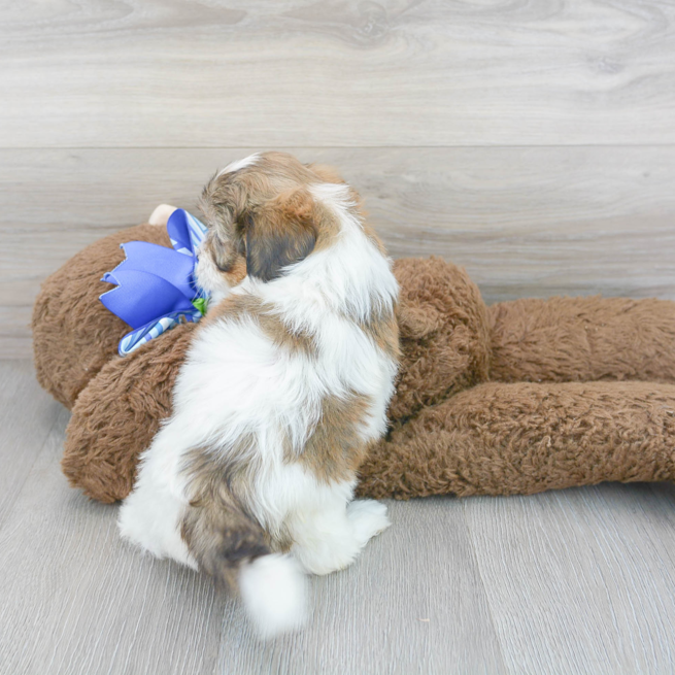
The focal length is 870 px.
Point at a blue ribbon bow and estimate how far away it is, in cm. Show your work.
Location: (158, 283)
Edges: (120, 353), (193, 216)
Span in pixels = √((193 − 120)² + (353 − 216)²) = 155 px
True span ≈ 10.0 cm
Distance from the camera = focal length × true span / span in pixels = 870 × 10.0 / 155 = 56.1 cm
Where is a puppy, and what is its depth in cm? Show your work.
Location: (275, 392)
Edges: (259, 631), (308, 165)
Span in pixels = √((308 − 259)² + (631 − 165)²) = 469 px
True span ≈ 26.5 cm
Distance from the camera = focal length × true span / span in pixels = 870 × 26.5 / 469 = 49.2 cm
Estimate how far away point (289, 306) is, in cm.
49.0
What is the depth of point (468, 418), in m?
0.561
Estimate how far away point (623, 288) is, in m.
0.679
